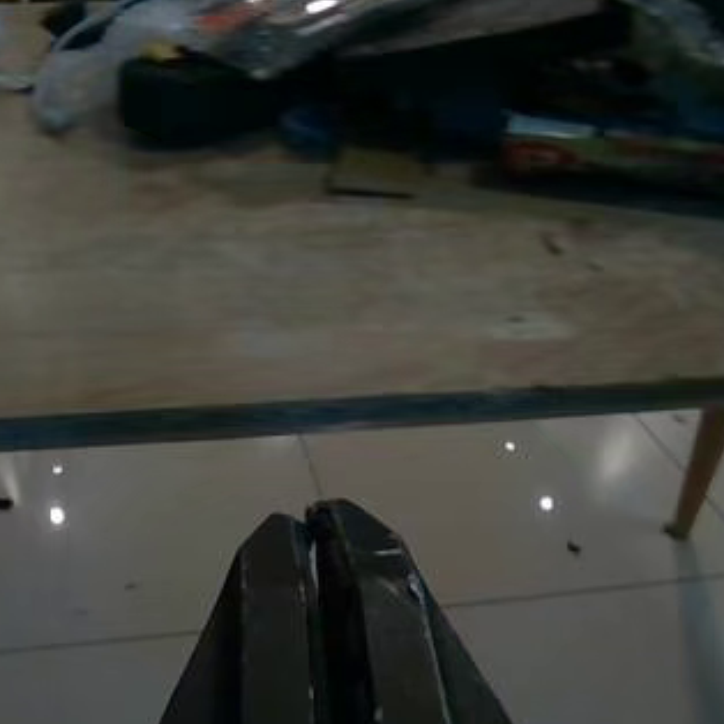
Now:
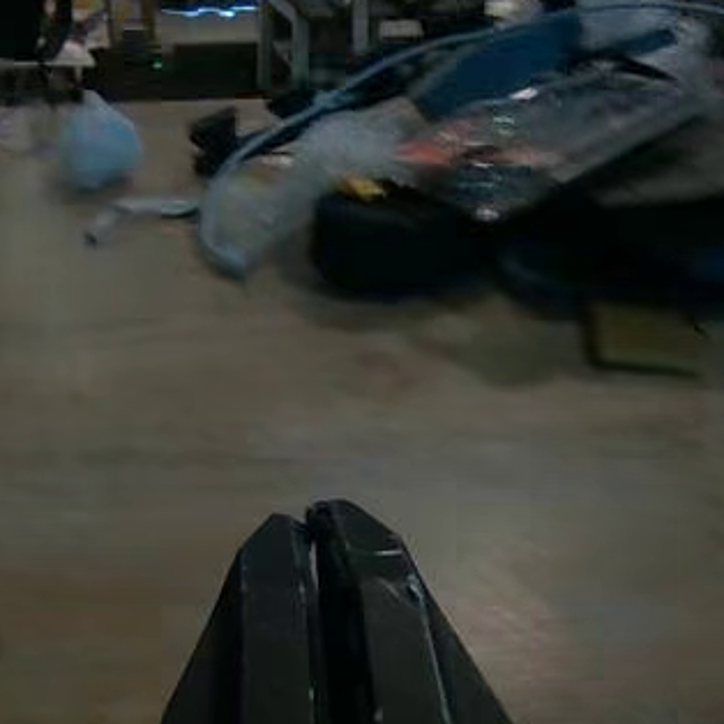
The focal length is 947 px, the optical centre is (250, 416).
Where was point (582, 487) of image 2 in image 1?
[278, 267]
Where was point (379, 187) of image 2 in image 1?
[175, 52]
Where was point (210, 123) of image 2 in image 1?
[63, 12]
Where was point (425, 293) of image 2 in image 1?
[214, 144]
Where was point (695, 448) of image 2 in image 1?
[383, 244]
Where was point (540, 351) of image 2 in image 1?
[291, 183]
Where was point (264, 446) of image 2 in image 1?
[38, 244]
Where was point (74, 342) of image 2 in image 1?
out of view
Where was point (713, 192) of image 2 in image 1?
[435, 48]
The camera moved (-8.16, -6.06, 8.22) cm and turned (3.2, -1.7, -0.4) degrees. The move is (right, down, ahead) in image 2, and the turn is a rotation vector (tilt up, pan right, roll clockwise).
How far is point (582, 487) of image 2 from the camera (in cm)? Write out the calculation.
Match in image 1: (278, 267)
Lens distortion: small
Without the rotation = (278, 267) rotated by (-3.2, 1.7, 0.4) degrees = (307, 321)
Disparity in x = 307 − 582 = -275 px
Pixels from centre = 307 − 250 = 57 px
Depth = (focal length × move right − pixels from centre × move ahead) / disparity = (947 × (-8.16) − 57 × 8.22) / (-275) = (-7727.52 − 468.54) / (-275) = -8196.06 / (-275) = 29.8 cm
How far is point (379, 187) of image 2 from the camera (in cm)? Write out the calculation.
Match in image 1: (175, 52)
Lens distortion: small
Without the rotation = (175, 52) rotated by (-3.2, 1.7, 0.4) degrees = (207, 112)
Disparity in x = 207 − 379 = -172 px
Pixels from centre = 207 − 250 = -43 px
Depth = (focal length × move right − pixels from centre × move ahead) / disparity = (947 × (-8.16) − (-43) × 8.22) / (-172) = (-7727.52 − (-353.46)) / (-172) = -7374.06 / (-172) = 42.9 cm
